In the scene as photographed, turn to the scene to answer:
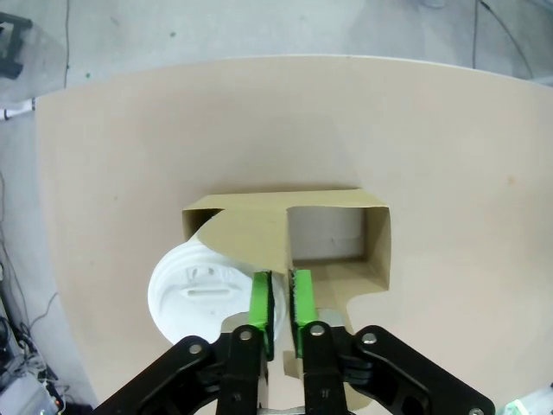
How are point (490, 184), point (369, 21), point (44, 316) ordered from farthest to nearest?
1. point (44, 316)
2. point (369, 21)
3. point (490, 184)

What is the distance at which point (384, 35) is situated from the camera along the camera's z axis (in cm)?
103.0

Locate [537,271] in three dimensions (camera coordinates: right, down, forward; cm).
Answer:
(41.3, 9.3, 36.6)

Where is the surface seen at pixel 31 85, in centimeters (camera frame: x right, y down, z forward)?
(-123.4, -64.0, 113.5)

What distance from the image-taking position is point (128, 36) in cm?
106.2

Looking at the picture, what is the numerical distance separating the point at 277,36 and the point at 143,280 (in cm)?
102.6

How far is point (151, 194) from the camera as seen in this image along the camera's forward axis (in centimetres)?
35.1

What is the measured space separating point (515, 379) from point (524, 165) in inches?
15.72

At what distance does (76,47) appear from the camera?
42.27 inches

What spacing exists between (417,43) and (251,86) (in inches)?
41.38

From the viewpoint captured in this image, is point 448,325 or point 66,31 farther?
point 66,31

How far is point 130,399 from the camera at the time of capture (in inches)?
2.90

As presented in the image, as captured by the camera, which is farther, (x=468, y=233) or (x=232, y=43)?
(x=232, y=43)

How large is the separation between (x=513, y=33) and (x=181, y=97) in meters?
1.556

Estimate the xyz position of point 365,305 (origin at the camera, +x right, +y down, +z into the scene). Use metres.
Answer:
(0.113, 0.118, 0.372)

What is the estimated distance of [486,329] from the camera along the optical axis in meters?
0.380

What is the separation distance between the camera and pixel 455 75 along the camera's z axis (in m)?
0.325

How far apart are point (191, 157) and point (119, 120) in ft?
0.346

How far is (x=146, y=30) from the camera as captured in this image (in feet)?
3.465

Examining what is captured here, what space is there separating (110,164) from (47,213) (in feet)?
0.423

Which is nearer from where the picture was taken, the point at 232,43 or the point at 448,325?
the point at 448,325

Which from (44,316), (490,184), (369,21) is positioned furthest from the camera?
(44,316)

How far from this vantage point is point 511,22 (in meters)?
0.973
